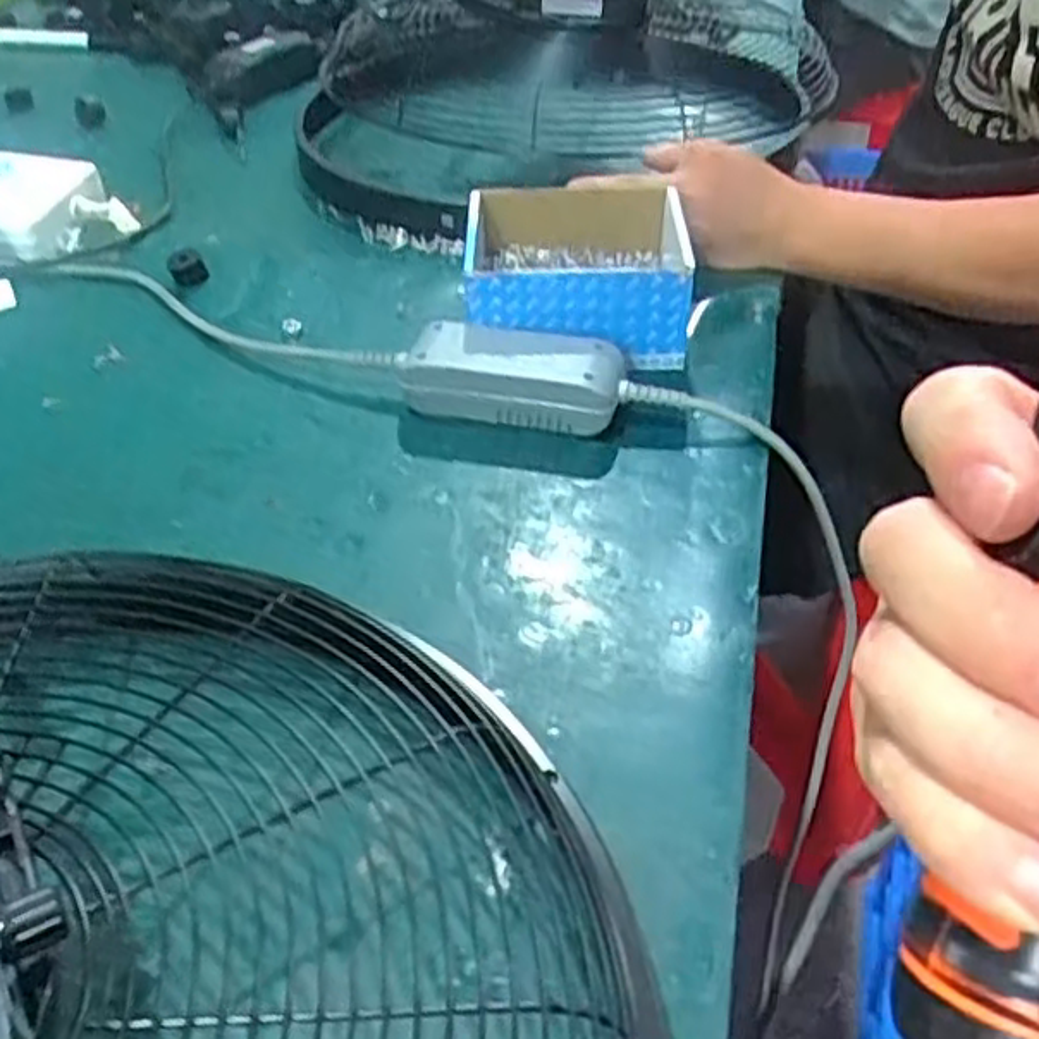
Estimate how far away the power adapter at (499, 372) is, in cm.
60.0
